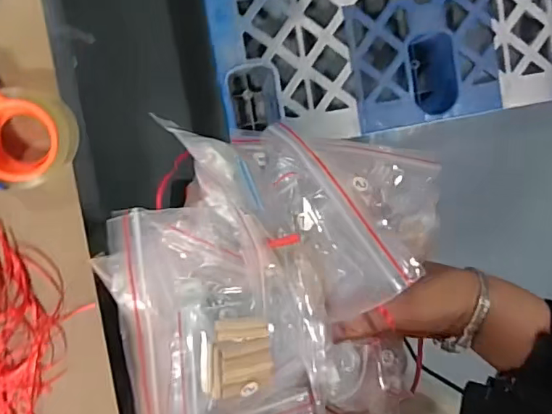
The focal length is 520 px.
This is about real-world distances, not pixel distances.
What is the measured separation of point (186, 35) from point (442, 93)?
64.7cm

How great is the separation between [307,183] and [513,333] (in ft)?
0.611

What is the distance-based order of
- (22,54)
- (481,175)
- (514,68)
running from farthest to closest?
(481,175) → (514,68) → (22,54)

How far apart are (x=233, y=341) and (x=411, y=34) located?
109.5 cm

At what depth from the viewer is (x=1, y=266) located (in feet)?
1.894

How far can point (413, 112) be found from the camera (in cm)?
121.7

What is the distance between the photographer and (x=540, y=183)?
140.4cm

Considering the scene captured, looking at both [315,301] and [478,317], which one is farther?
[478,317]

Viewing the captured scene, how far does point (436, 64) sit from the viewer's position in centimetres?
124.4

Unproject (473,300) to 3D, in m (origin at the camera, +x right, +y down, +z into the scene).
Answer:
(0.131, 0.061, 0.360)

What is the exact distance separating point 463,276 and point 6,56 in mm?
499

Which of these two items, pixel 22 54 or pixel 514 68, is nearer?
pixel 22 54

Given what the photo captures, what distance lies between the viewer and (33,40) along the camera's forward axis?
535mm

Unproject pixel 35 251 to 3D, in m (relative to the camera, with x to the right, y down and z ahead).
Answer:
(-0.277, 0.050, 0.587)

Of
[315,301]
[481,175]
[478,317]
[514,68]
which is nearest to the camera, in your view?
[315,301]

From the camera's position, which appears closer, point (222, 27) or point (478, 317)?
point (478, 317)

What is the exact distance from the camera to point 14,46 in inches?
20.99

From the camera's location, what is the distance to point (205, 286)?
0.289 m

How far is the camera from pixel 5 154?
54.8 centimetres

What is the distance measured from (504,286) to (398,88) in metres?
0.915

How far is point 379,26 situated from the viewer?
1.162 metres

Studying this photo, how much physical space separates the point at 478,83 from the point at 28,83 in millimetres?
1015

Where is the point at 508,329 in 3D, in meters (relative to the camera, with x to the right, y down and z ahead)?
(0.155, 0.081, 0.365)
